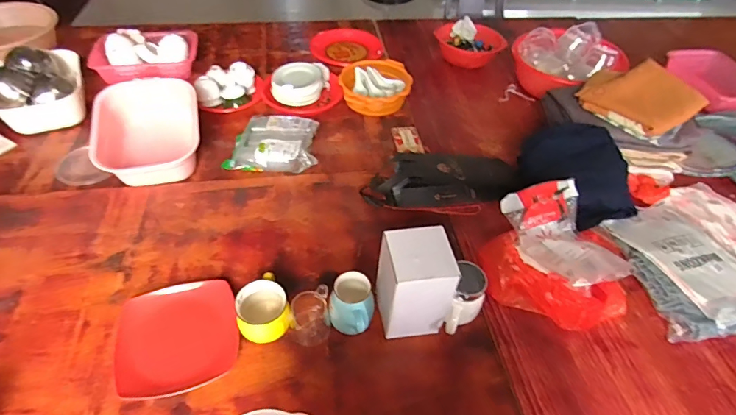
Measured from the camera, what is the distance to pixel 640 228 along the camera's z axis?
0.960 meters

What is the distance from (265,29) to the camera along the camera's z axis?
5.201ft

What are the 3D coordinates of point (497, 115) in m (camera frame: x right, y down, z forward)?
(0.411, -0.292, 1.339)

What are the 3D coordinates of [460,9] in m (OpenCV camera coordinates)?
(0.476, -1.022, 2.169)

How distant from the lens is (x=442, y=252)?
0.689 m

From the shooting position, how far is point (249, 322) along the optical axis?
746mm

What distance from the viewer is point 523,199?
91.1 centimetres

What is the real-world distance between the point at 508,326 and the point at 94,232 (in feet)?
2.961

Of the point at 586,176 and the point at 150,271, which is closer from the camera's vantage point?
the point at 150,271

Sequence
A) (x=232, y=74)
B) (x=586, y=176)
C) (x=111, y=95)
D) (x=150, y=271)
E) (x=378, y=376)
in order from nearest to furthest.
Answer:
(x=378, y=376), (x=150, y=271), (x=586, y=176), (x=111, y=95), (x=232, y=74)

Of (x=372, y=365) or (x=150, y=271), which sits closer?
(x=372, y=365)

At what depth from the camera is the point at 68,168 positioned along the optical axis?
106.8 cm

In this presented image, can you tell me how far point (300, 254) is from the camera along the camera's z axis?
901 millimetres

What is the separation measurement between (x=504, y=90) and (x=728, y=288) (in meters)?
0.824

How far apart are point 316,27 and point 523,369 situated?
146.1 cm

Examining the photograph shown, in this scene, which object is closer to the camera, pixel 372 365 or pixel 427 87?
pixel 372 365

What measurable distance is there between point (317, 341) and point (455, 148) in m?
0.658

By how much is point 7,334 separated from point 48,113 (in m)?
0.644

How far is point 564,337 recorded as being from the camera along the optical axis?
31.71 inches

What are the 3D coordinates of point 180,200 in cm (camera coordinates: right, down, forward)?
(-44.8, -1.7, 100.1)

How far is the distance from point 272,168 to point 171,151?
320 mm

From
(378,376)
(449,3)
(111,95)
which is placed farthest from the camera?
(449,3)

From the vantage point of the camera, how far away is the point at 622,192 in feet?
3.183
